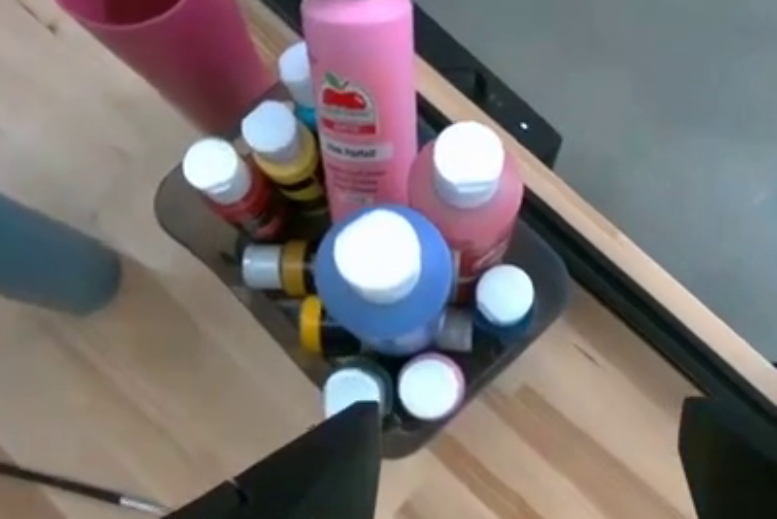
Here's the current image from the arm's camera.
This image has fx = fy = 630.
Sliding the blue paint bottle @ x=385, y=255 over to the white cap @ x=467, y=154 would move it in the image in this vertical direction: up.
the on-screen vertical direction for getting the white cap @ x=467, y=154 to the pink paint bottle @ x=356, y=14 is up
